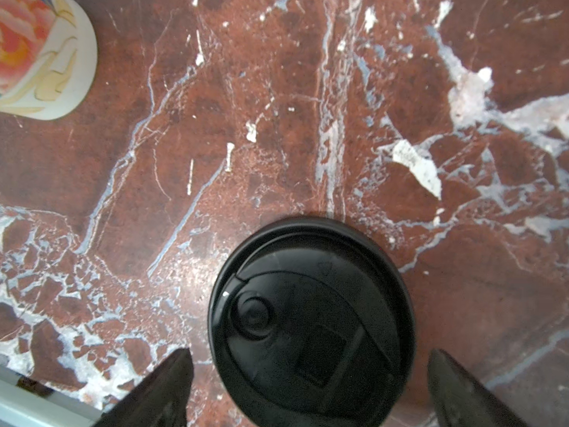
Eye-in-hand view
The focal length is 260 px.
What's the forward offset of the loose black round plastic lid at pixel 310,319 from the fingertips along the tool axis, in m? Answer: 0.010
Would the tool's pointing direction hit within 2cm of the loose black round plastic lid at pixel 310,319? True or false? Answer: True.
